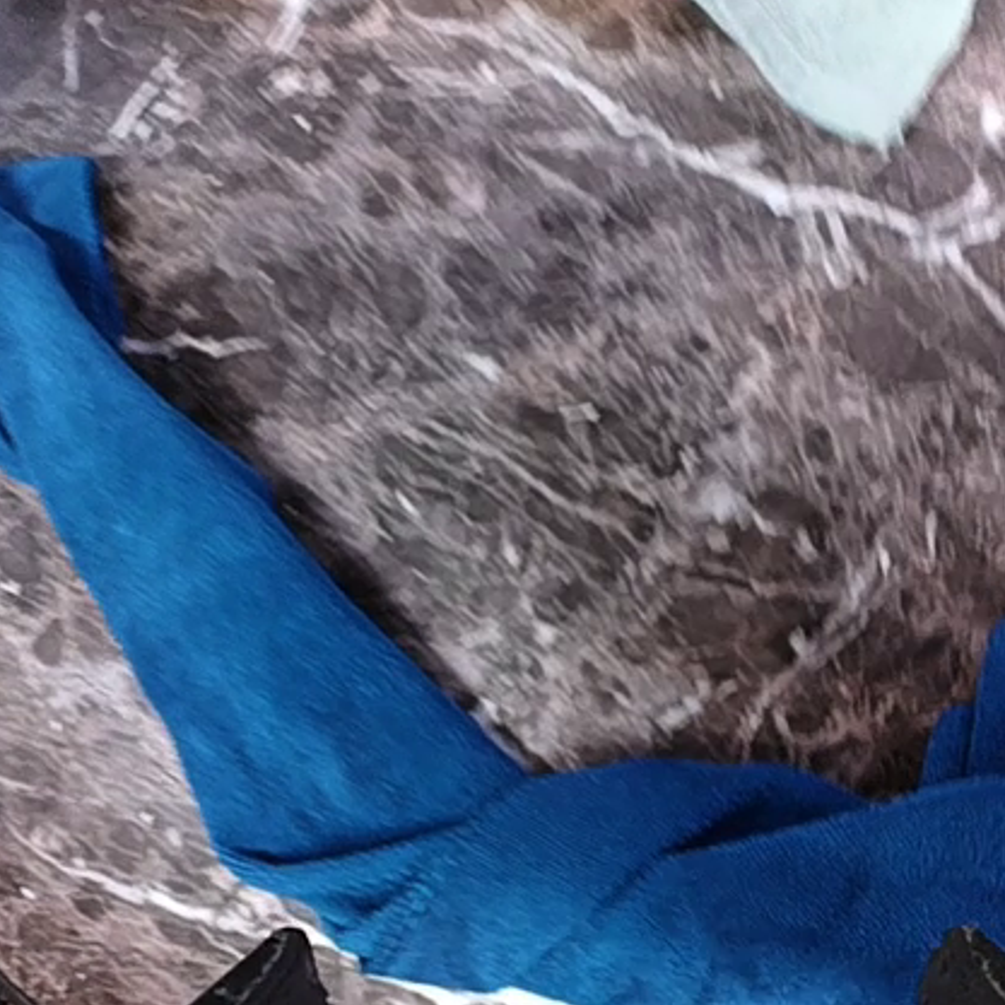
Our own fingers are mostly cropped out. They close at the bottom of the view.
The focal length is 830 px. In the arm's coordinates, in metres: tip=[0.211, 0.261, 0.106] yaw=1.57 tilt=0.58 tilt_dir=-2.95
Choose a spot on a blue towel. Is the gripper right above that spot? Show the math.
Blue towel: pixel (753, 909)
Spot straight below the gripper: (666, 865)
Offset right in the picture: about 0.017 m
Offset up in the picture: about -0.007 m
Picture right, in the arm's axes = (cos(yaw), sin(yaw)) = (cos(1.57), sin(1.57)) = (0.001, 1.000)
Picture up, in the arm's axes = (-sin(yaw), cos(yaw)) = (-1.000, 0.001)
Move = offset right * picture right + offset up * picture up = 0.017 * (0.001, 1.000) + (-0.007) * (-1.000, 0.001) = (0.007, 0.017) m
New position = tip + move = (0.211, 0.261) + (0.007, 0.017) = (0.218, 0.278) m
Distance to move = sqrt(0.007^2 + 0.017^2) = 0.018 m
Lined up (within 0.02 m)? 0.018 < 0.02, so yes
